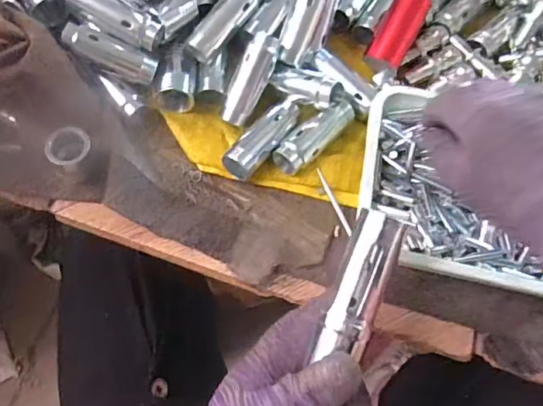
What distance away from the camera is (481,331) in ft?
1.140

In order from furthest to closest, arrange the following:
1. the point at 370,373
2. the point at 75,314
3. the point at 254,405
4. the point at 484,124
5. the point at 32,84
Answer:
the point at 370,373
the point at 75,314
the point at 32,84
the point at 484,124
the point at 254,405

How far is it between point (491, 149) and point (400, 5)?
177mm

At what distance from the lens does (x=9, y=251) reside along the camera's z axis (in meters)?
0.822

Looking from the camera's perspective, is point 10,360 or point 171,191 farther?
point 10,360

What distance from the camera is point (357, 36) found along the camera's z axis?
0.421 m

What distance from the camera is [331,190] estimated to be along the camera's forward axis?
1.183 ft

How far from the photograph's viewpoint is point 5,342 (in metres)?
0.830

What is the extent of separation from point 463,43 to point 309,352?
0.292 metres

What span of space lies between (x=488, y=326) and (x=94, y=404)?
0.306m

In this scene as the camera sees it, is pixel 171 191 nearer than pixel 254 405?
No

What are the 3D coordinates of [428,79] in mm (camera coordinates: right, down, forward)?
(125, -100, 402)

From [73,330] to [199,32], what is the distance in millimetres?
275

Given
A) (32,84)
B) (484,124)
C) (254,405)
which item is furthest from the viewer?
(32,84)

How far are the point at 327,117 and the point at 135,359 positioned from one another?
0.812 feet

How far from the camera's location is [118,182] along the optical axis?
0.335 metres

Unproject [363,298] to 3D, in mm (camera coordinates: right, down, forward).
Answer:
(47, 50, 269)

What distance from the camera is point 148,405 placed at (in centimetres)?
39.8

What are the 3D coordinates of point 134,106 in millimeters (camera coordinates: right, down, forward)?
(-104, -73, 359)

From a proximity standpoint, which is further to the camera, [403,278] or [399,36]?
[399,36]

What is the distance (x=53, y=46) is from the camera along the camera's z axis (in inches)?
12.54

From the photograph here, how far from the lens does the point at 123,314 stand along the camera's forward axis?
0.412 metres

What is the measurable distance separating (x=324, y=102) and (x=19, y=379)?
2.493 ft
